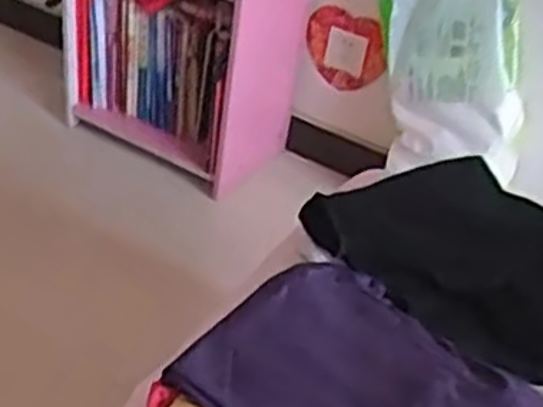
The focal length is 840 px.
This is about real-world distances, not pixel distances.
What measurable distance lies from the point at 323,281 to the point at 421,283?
0.096 metres

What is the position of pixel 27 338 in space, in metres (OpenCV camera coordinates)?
(-0.562, 0.311, 1.881)

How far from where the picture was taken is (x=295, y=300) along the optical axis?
2.320ft

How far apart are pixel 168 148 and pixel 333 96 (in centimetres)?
37.3

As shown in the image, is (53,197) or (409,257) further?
(53,197)

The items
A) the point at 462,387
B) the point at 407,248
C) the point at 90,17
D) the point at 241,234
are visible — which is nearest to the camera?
the point at 462,387

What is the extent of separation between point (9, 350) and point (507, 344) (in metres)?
1.454

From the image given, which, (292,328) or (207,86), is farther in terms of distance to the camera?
(207,86)

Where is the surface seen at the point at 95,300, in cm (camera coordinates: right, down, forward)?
(-39.2, 21.4, 183.3)

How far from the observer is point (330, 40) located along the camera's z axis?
1.758 metres

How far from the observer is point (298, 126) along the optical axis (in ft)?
6.314

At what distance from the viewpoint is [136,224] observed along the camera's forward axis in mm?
1800

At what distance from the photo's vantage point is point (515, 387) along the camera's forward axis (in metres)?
0.653

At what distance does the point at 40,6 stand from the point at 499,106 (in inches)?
47.34

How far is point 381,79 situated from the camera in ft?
5.423

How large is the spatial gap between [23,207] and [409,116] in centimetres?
89.0

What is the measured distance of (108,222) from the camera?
1823mm

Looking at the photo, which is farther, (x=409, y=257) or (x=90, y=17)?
(x=90, y=17)

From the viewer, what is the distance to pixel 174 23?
1.810 m

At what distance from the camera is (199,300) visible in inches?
68.10

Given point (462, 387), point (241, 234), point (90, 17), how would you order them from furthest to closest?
point (90, 17) > point (241, 234) > point (462, 387)

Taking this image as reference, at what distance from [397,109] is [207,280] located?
0.506 m

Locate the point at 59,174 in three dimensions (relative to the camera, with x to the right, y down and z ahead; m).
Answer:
(-0.497, -0.069, 1.948)
